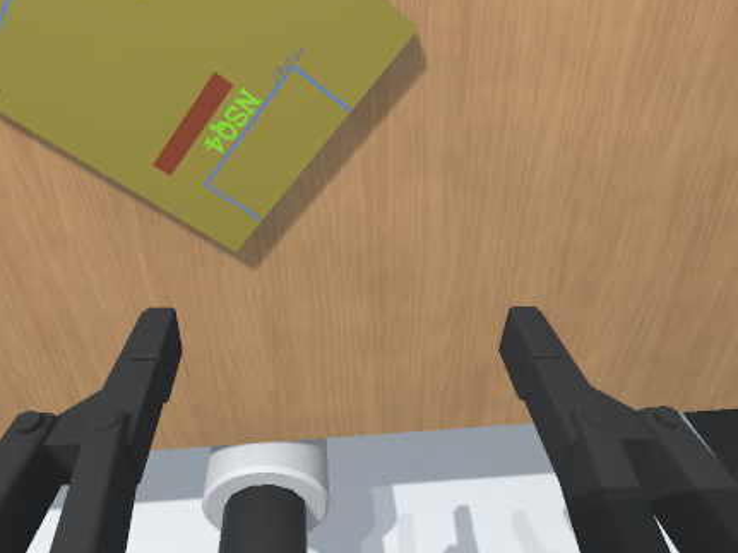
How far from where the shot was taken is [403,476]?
61.9cm

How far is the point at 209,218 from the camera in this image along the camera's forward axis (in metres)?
0.261

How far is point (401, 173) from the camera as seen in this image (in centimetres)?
27.0

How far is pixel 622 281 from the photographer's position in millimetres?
325

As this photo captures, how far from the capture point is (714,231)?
0.311 metres

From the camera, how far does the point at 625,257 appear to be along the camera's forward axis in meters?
0.315

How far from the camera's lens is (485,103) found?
0.254 metres

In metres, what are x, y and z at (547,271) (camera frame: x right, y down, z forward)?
(0.100, -0.004, 0.315)

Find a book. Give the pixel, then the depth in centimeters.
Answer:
[108,2], 20.1 centimeters

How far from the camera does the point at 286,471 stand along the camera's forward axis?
36.7cm
